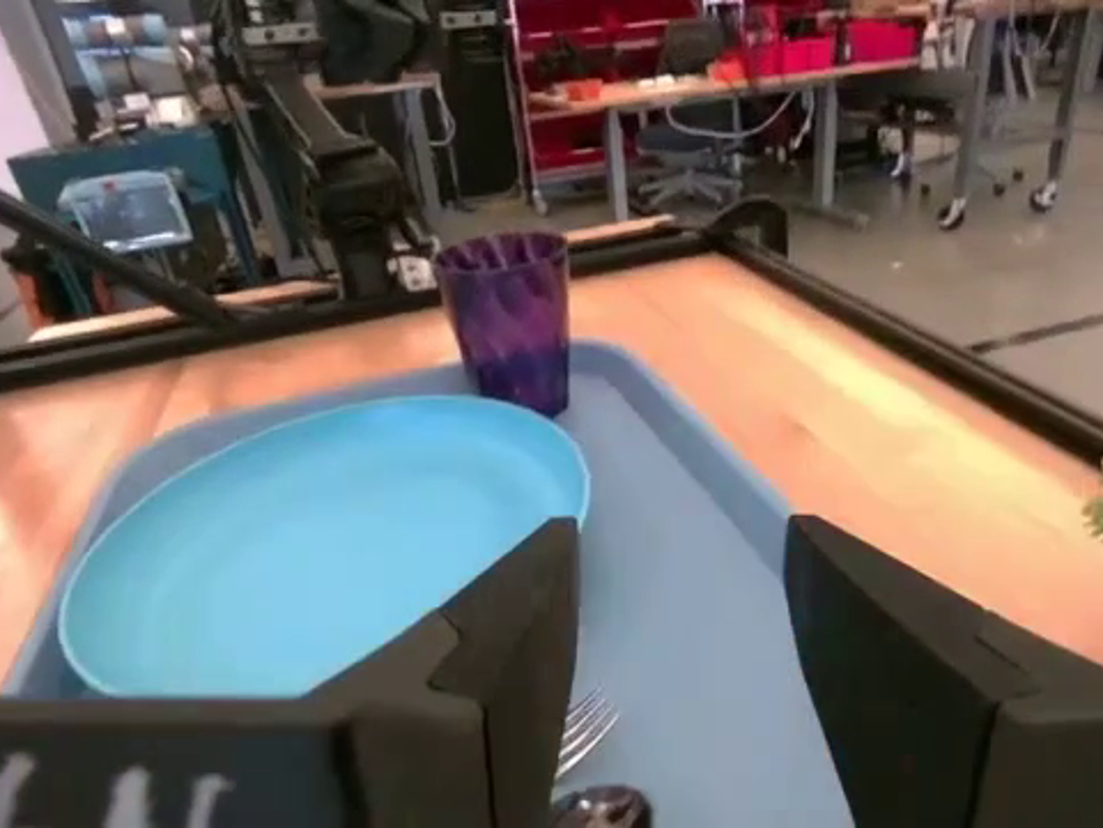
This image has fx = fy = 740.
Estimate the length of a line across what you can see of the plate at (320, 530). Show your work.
Real span ≈ 24.6 cm
Edge pixels: (86, 681), (523, 408)
Span in the image = √((523 - 86)² + (681 - 408)²) = 515 px
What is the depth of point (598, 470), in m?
0.444
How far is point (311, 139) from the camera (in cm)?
64.2
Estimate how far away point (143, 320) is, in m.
0.731
